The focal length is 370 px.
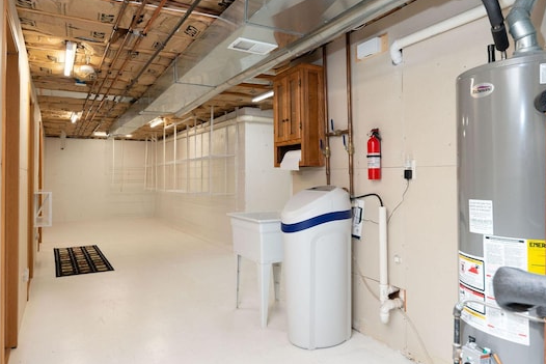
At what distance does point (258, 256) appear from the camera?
307 centimetres

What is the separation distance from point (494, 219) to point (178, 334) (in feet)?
7.84

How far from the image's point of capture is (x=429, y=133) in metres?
2.40

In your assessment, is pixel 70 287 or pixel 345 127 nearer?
pixel 345 127

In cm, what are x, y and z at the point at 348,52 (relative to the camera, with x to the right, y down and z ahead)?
(60, -104, 297)

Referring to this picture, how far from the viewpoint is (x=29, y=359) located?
2423 mm

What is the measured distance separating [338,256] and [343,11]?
5.38 ft

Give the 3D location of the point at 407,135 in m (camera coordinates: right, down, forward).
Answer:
(0.90, -0.32, 2.54)

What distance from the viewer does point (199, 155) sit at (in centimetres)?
771

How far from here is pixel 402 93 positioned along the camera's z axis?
102 inches

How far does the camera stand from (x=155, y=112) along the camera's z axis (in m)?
4.96

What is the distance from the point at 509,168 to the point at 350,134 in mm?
1635

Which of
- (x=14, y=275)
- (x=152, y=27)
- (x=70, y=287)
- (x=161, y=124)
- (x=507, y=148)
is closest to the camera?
(x=507, y=148)

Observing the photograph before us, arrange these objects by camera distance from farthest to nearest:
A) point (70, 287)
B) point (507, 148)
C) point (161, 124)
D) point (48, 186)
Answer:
point (48, 186)
point (161, 124)
point (70, 287)
point (507, 148)

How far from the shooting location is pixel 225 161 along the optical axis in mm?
6869

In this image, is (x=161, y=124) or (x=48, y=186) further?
(x=48, y=186)

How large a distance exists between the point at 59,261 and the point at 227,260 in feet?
8.03

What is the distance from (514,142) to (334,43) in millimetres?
2089

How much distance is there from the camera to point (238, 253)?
3.42m

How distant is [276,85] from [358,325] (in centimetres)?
219

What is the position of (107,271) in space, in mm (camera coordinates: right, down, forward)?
(-2190, 1177, 4776)

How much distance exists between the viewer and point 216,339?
2810 millimetres

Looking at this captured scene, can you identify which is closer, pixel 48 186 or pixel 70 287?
pixel 70 287
